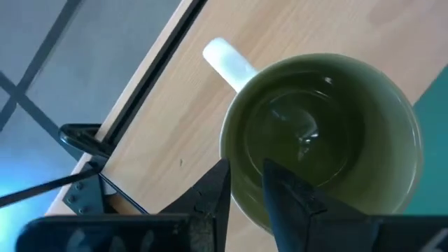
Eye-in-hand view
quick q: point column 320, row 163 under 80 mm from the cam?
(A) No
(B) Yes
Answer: (A) No
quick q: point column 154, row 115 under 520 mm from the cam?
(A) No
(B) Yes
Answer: (B) Yes
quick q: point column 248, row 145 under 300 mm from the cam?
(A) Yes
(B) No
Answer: (A) Yes
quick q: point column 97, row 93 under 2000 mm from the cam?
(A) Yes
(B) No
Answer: (A) Yes
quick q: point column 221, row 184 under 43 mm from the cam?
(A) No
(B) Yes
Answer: (A) No
